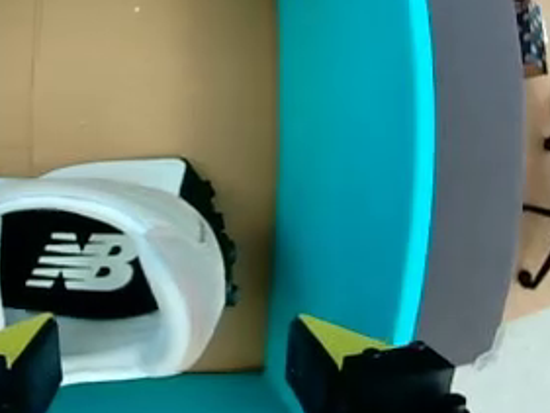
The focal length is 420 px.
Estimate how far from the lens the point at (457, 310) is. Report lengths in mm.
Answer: roughly 324 millimetres
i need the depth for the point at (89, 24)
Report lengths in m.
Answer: roughly 0.202 metres
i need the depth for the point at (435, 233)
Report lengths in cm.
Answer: roughly 30.2 centimetres
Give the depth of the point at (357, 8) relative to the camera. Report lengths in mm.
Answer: roughly 146 millimetres
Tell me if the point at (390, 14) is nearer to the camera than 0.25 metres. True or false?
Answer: true
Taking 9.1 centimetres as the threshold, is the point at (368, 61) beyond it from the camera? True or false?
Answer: true
